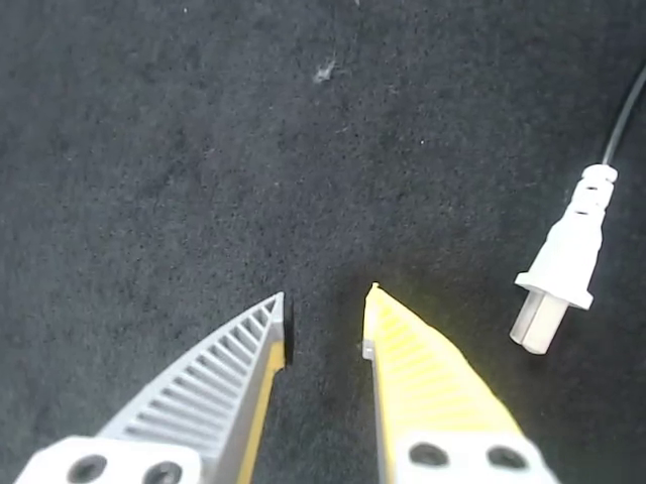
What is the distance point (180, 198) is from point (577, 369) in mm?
135

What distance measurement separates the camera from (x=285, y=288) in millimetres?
149

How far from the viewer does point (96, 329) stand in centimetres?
15.7

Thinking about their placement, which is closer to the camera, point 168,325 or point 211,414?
point 211,414

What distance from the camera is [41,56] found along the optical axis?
16.1cm

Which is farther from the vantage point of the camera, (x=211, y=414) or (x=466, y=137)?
(x=466, y=137)

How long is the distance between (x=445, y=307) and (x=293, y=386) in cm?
5.5

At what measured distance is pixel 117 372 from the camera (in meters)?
0.155

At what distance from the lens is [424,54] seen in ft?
0.475

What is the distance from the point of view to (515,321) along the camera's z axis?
140mm

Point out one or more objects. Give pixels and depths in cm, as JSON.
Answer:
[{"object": "black tabletop", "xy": [152, 132], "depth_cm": 15.6}, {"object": "loose plug", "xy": [560, 264], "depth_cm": 12.0}]

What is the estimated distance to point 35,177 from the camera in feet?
0.527

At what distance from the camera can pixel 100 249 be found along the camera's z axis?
15.7cm

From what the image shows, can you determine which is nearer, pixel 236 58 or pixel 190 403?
pixel 190 403

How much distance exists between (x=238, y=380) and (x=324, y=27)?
4.45 inches

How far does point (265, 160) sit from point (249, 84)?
26 mm

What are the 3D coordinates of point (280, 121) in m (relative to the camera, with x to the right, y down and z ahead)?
(-0.010, -0.038, 0.150)

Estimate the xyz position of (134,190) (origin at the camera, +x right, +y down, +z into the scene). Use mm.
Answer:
(-60, -16, 156)
